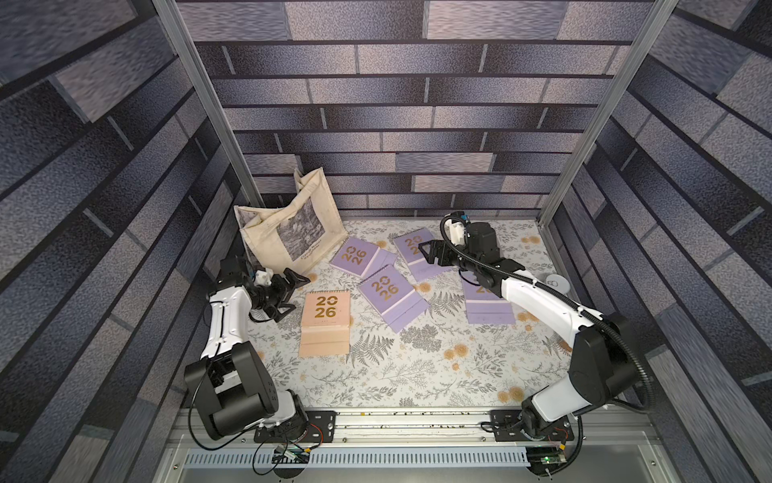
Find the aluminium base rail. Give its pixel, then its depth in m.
(332, 435), 0.744 m
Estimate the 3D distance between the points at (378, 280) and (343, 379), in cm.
33.7
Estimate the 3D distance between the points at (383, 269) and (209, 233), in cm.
56.9
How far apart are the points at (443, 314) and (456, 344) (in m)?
0.103
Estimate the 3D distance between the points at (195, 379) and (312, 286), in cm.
62.3
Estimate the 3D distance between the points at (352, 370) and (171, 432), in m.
0.479
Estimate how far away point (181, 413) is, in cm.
78.7
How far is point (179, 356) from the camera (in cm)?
77.2
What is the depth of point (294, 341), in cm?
90.5
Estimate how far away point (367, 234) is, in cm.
119.1
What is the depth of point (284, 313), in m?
0.803
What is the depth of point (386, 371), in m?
0.848
